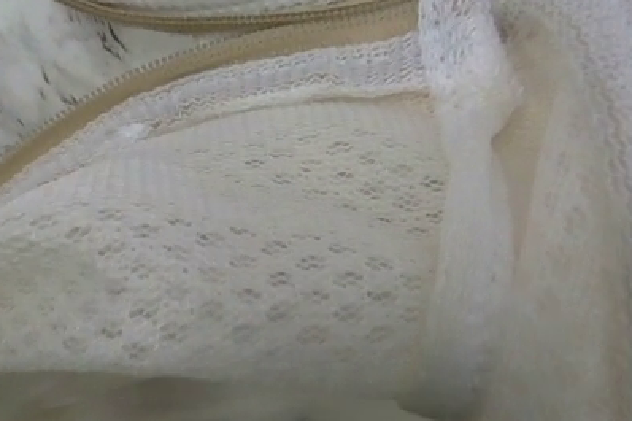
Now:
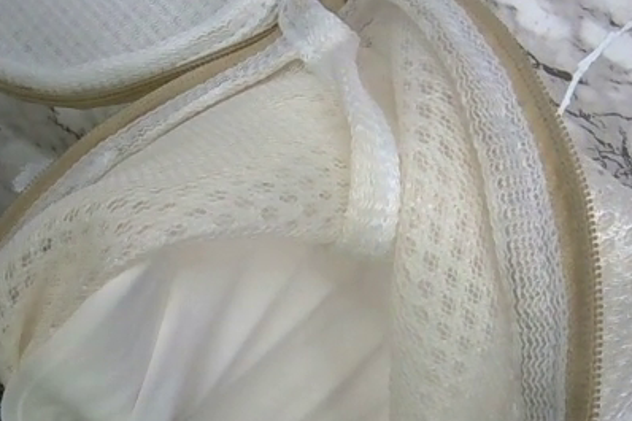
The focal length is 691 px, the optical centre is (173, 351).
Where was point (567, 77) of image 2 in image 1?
out of view
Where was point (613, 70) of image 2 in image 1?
out of view
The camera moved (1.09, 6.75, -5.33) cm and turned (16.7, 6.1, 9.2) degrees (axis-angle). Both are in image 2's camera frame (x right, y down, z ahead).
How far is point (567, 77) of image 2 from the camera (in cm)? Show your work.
In image 1: out of view, so can't triangulate
Estimated depth ≈ 19.9 cm
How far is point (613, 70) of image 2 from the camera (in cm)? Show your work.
In image 1: out of view, so can't triangulate
Estimated depth ≈ 19.7 cm
